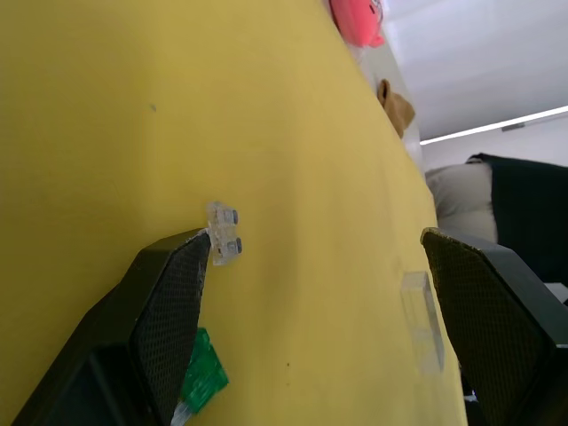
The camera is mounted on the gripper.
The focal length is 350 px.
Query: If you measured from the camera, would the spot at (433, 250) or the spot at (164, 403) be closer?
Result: the spot at (164, 403)
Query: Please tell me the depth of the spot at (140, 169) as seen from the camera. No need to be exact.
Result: about 9 cm
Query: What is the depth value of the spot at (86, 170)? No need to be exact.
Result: about 8 cm
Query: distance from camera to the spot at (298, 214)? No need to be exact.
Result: about 17 cm
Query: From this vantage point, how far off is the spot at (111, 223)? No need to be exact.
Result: about 8 cm
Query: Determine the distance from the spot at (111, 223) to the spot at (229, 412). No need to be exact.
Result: about 7 cm
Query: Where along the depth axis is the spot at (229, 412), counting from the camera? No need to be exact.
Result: about 10 cm
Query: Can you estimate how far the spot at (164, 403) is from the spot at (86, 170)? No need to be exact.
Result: about 5 cm
